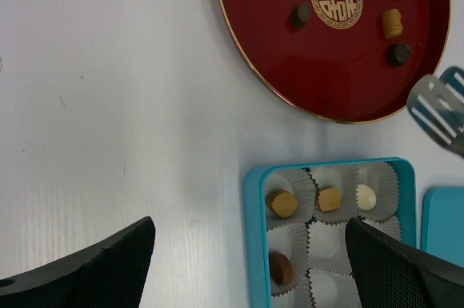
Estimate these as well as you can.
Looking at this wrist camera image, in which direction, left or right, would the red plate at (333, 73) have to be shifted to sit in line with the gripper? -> left
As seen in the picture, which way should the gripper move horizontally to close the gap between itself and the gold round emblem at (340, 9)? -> right
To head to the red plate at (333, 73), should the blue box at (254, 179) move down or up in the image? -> up
